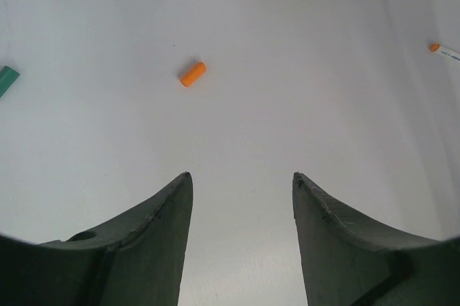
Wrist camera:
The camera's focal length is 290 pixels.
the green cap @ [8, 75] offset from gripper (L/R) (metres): 0.208 left
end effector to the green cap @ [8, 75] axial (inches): 5.1
